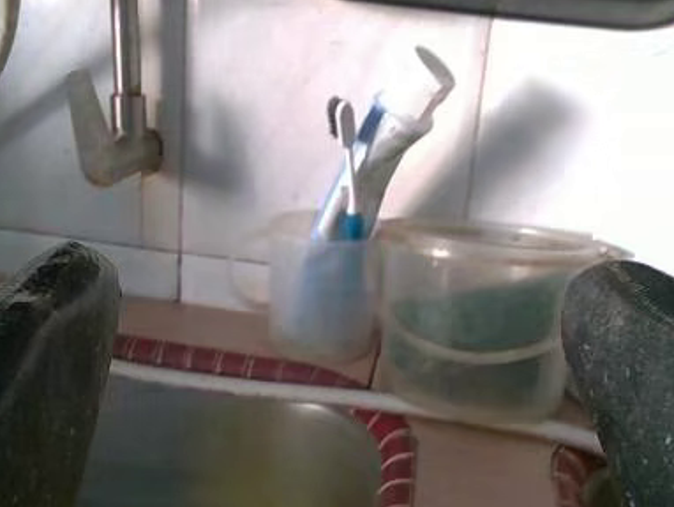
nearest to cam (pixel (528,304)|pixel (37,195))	Pixel (528,304)
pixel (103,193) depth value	49.3 cm
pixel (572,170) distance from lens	44.0 cm
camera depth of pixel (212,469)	43.2 cm
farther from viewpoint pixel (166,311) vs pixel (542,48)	Pixel (166,311)
